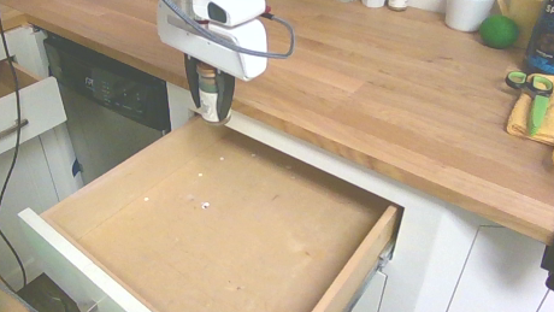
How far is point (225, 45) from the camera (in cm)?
63.1
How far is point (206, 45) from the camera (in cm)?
66.0
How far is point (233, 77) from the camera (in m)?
0.690
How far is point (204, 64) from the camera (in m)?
0.723
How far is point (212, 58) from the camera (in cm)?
66.3
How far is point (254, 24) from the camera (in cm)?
60.7
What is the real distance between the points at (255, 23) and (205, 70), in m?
0.150
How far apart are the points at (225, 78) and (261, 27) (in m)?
0.103
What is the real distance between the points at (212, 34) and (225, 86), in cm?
8.3
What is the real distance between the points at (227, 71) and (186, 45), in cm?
7.9
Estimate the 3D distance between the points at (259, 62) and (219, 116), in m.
0.137
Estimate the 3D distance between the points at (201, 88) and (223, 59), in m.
0.105
